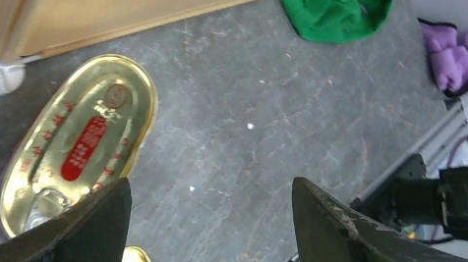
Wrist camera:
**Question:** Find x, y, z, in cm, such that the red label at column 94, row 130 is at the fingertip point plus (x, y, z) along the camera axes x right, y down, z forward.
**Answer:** (-8.2, -2.2, 11.8)

